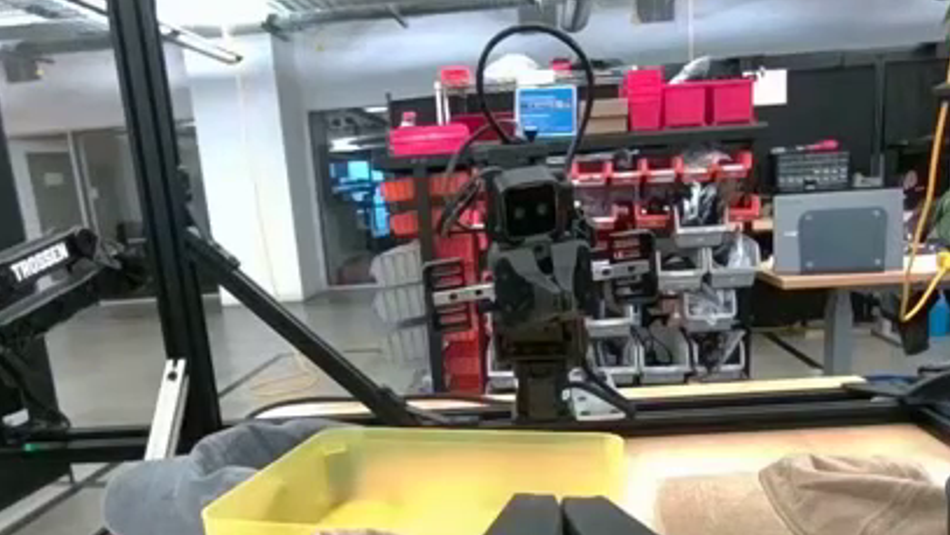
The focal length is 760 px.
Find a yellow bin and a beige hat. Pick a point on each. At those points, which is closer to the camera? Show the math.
Yellow bin: at (414, 482), depth ≈ 64.2 cm
Beige hat: at (848, 510), depth ≈ 47.3 cm
Depths: 47.3 < 64.2
Closer to the camera: beige hat
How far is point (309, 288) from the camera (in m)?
5.390
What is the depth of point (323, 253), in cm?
538.6
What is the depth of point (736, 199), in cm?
227.5
